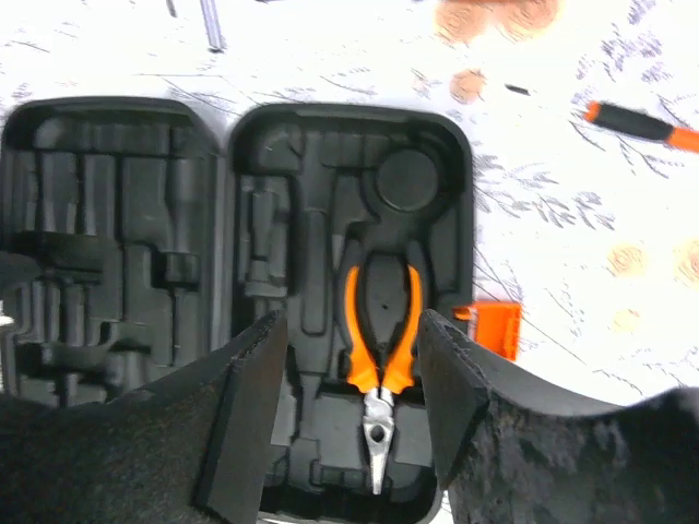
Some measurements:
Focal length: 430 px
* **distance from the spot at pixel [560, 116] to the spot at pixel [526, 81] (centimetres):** 3
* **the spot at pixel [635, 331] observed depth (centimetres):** 26
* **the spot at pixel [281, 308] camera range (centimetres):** 27
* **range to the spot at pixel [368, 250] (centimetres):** 26
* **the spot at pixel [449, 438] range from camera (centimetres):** 11
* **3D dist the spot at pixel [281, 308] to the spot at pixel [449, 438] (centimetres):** 18
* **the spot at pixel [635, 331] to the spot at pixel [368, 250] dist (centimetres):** 17
